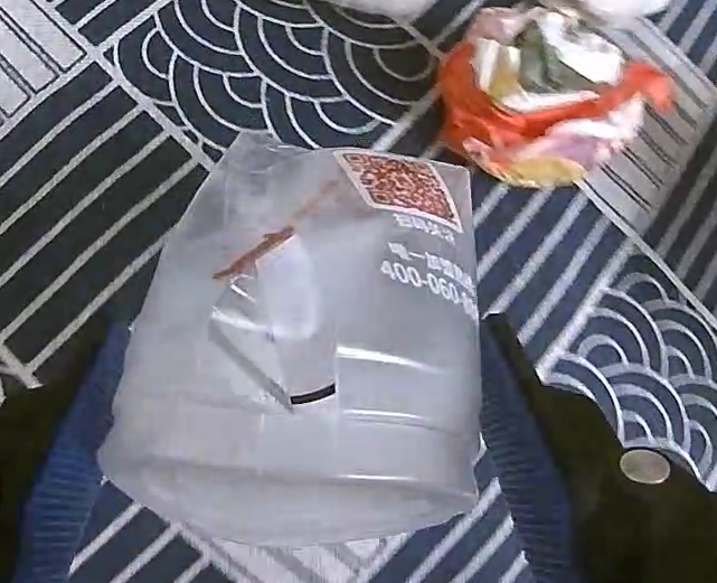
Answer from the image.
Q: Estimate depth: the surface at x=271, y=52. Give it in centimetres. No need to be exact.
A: About 19 centimetres.
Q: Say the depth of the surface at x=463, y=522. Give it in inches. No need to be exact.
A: It's roughly 7 inches from the lens.
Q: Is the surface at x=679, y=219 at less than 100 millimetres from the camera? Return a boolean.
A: false
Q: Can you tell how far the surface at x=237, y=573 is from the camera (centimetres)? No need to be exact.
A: 16 centimetres from the camera.
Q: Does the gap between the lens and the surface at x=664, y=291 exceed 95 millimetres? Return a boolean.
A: true
